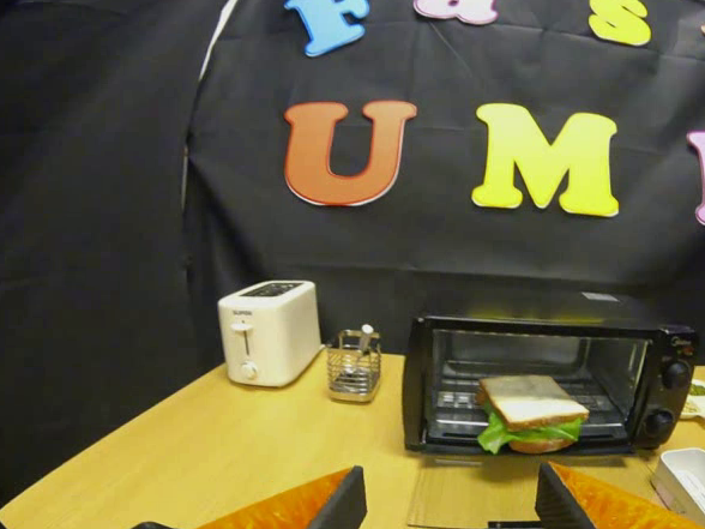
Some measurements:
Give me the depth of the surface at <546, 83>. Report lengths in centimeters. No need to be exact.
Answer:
71
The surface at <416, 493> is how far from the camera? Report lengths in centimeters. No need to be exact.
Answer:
31
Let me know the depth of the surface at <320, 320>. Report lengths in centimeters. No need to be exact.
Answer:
86
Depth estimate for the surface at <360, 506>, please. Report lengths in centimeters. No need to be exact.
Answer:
12
